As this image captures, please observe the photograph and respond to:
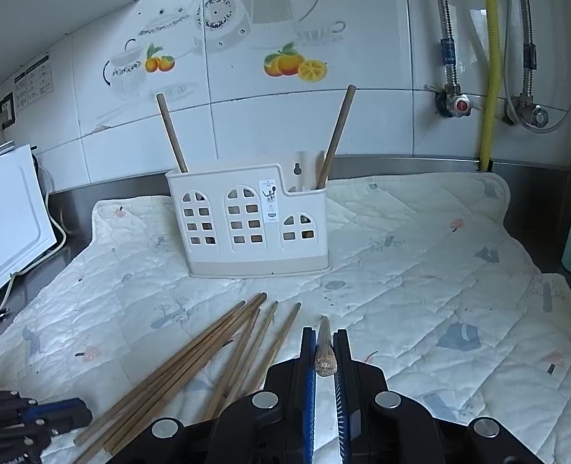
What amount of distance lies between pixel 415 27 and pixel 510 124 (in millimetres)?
222

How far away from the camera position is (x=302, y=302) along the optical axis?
0.35 metres

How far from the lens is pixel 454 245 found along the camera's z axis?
16.48 inches

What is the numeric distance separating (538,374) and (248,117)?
0.53 metres

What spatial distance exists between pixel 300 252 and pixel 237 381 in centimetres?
18.7

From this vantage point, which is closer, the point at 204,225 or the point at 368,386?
the point at 368,386

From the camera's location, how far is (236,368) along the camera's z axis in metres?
0.27

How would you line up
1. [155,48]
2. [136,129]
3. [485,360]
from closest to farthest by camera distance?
[485,360]
[155,48]
[136,129]

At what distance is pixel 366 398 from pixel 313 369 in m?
0.02

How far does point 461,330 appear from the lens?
265 mm

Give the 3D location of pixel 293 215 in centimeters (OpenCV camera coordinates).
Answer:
(0.9, -1.9, 37.4)

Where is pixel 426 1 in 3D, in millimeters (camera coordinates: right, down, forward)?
(205, -370, 372)

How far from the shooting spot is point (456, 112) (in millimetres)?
377

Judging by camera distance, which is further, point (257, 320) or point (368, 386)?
point (257, 320)

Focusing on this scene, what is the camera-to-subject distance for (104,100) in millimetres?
539

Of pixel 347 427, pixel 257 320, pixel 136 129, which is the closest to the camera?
pixel 347 427

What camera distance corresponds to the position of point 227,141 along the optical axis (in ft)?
1.76

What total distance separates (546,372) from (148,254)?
55.8cm

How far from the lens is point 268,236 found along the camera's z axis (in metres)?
0.39

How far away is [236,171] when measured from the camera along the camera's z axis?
354mm

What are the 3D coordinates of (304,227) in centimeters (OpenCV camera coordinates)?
(2.2, -0.6, 38.0)

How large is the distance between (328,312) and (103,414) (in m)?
0.25

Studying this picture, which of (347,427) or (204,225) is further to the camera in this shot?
(204,225)
